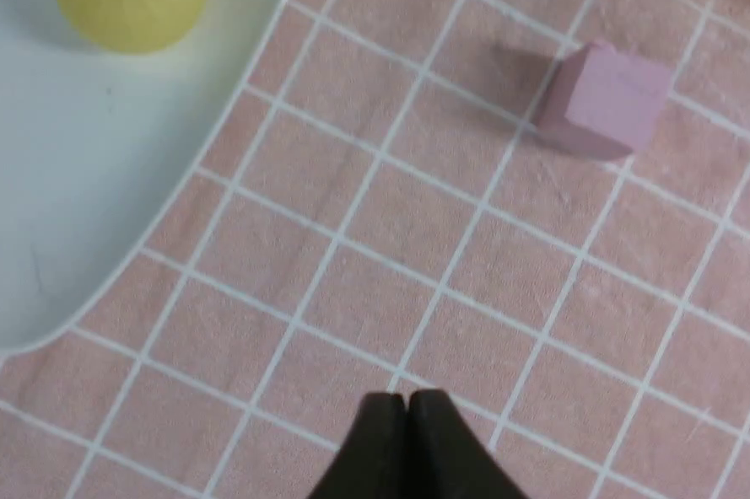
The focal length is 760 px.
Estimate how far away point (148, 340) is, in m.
0.318
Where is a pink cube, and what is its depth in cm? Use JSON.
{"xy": [611, 84], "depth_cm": 29.8}
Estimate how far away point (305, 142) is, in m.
0.325
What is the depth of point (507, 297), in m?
0.328
